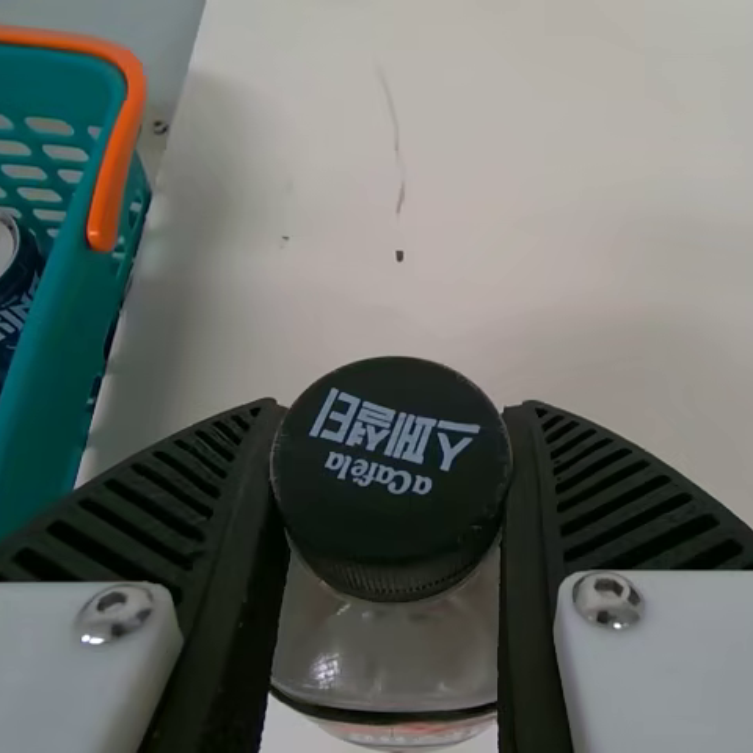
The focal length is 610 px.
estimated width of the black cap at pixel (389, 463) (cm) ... 3.8
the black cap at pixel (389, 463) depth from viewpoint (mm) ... 99
